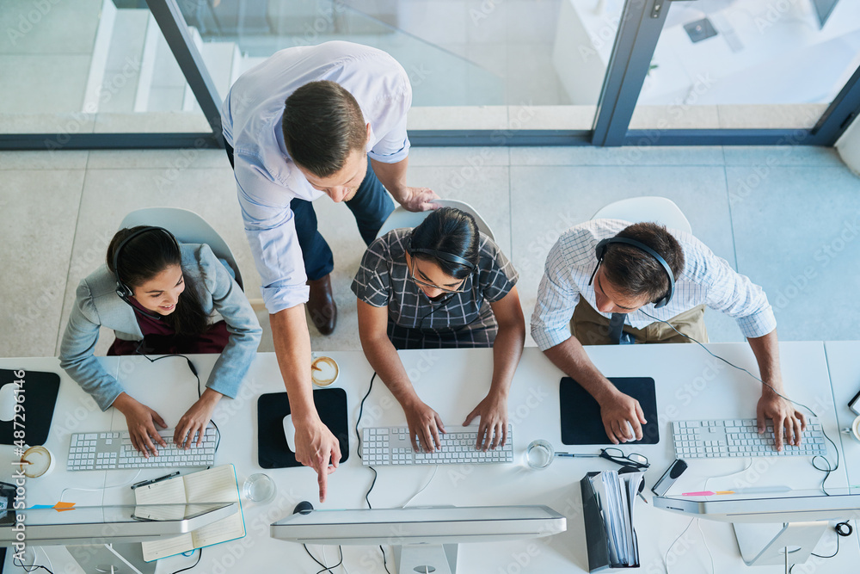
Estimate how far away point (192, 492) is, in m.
1.652
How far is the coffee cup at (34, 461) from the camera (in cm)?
167.2
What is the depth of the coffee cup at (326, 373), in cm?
175.2
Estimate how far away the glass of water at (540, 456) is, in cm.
167.7
